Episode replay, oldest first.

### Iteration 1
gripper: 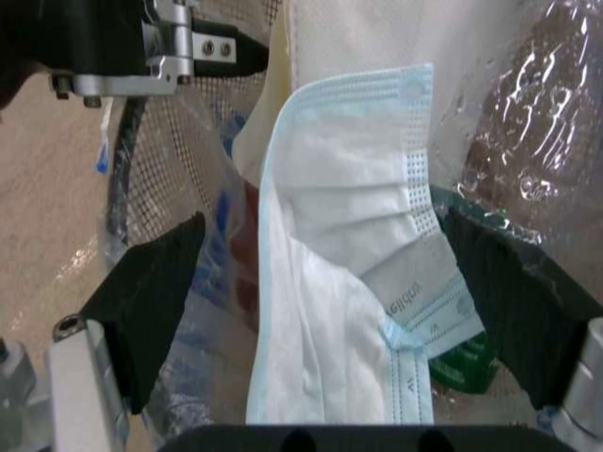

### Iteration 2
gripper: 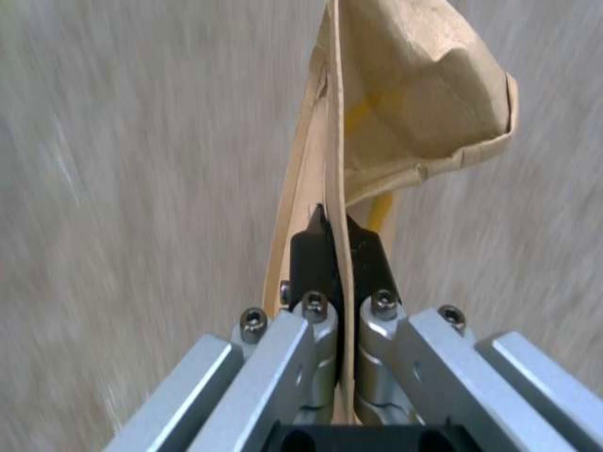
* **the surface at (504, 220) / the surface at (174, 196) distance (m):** 0.30
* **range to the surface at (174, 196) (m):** 0.28
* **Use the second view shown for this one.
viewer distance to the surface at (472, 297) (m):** 0.26
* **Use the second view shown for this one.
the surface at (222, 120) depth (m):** 0.30
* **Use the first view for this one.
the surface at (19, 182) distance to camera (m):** 0.79
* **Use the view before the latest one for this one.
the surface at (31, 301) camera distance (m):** 0.63
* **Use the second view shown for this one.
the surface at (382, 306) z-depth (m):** 0.09
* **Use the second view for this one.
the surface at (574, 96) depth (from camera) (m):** 0.30
